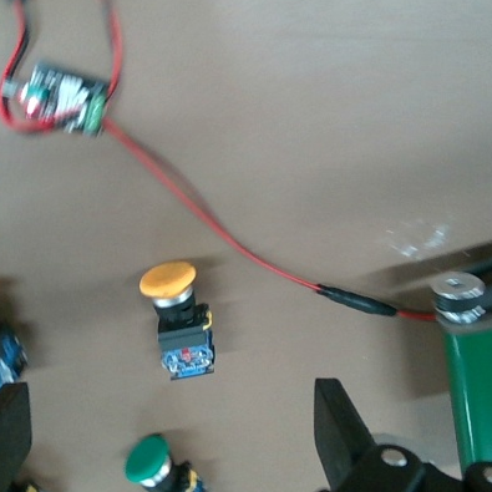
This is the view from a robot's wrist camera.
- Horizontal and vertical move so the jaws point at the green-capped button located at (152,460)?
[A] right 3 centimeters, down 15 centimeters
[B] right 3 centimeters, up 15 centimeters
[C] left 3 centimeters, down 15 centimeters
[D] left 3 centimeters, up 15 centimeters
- [C] left 3 centimeters, down 15 centimeters
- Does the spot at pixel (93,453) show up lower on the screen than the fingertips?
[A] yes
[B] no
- [A] yes
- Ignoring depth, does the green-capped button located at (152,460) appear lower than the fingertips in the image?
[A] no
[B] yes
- [B] yes
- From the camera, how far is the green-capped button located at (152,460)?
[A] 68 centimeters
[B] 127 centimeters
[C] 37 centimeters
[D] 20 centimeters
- [C] 37 centimeters
